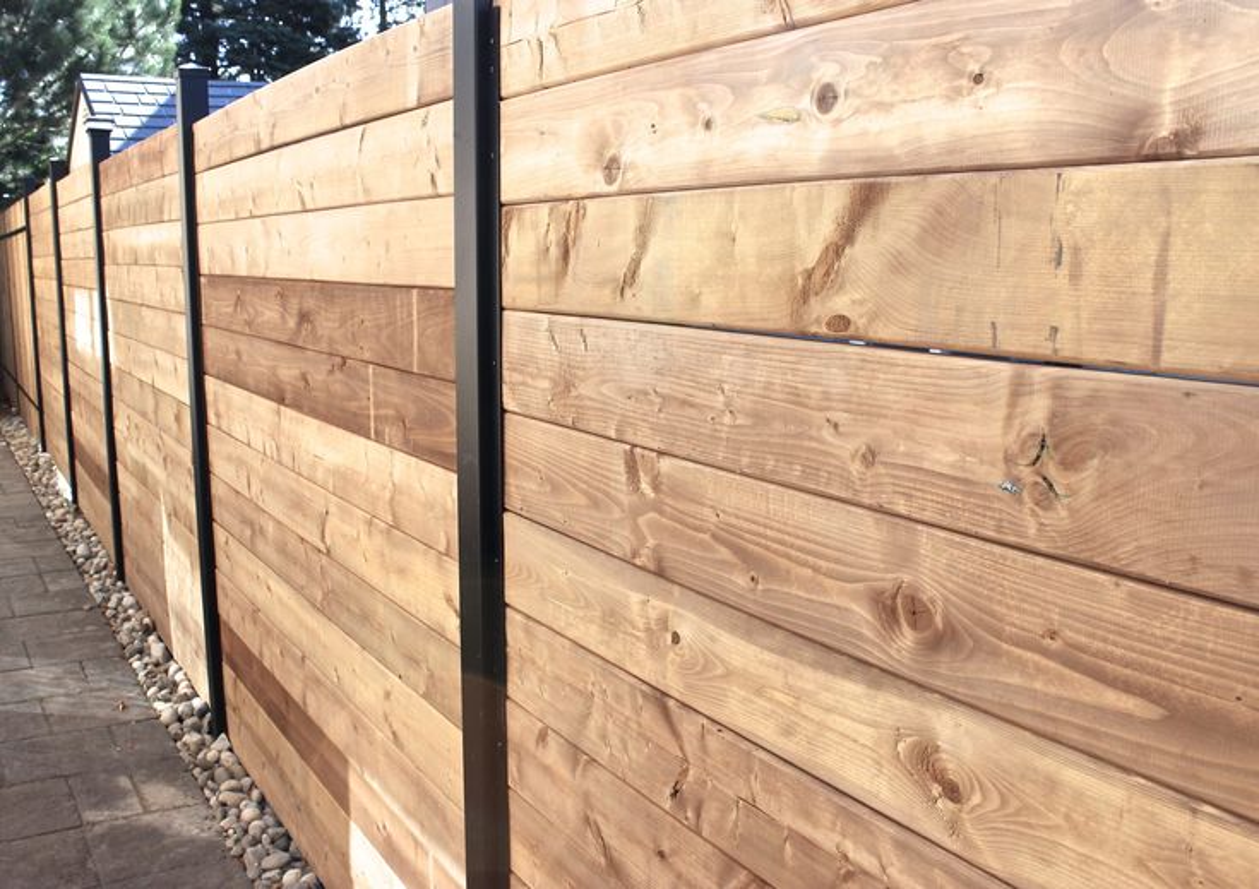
Q1. Tell me: the light brown wood plank located at x=348, y=677 or pixel x=922, y=754, which is nearer the camera?
A1. Pixel x=922, y=754

Q2. Tell me: the horizontal wood plank located at x=340, y=245 or the black metal post located at x=197, y=384, which is nearer the camera?
A2. The horizontal wood plank

Q3. Tell me: pixel x=619, y=384 or pixel x=384, y=333, which is nearer the camera?
A3. Pixel x=619, y=384

Q4. Let me know the depth of pixel x=816, y=155.
A4. 2.65 m

Q5. Kindly provide the distance between the black metal post located at x=197, y=384 and the light brown wood plank located at x=348, y=677.
A5. 1.28 m

Q6. What's the straight distance from pixel x=922, y=754 over to the horizontal wood plank located at x=340, y=245?
A6. 1.81 m

Q7. Using depth, how far is pixel x=384, y=333 from pixel x=619, y=384?
A7. 0.83 m

